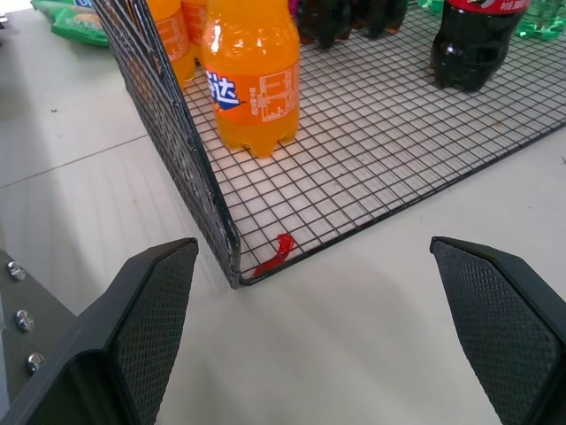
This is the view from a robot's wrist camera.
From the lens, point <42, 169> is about 25.4 centimeters away.
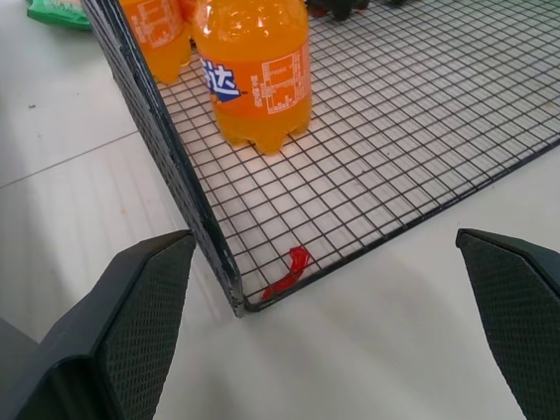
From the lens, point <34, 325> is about 18.7 centimeters away.
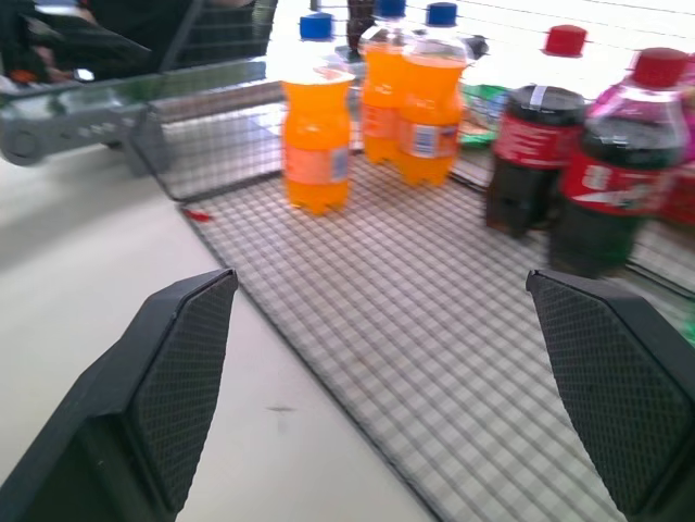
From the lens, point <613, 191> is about 27.3 centimeters away.
